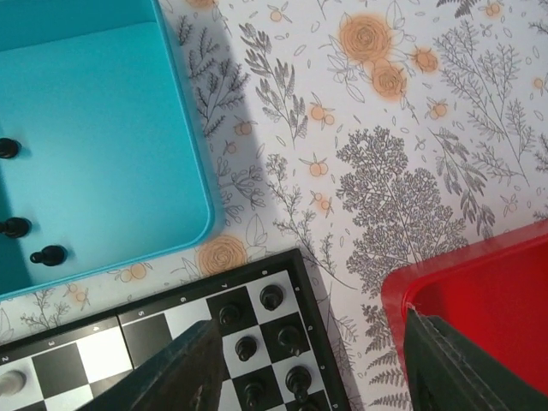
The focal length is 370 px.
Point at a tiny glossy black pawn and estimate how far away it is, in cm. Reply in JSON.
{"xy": [51, 256], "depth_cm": 26.9}
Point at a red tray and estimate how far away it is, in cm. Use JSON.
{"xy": [540, 290], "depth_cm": 31.7}
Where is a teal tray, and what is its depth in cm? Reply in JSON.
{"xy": [66, 66], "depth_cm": 28.4}
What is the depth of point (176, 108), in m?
0.292
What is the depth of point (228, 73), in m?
0.300
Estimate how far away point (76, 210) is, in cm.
28.1
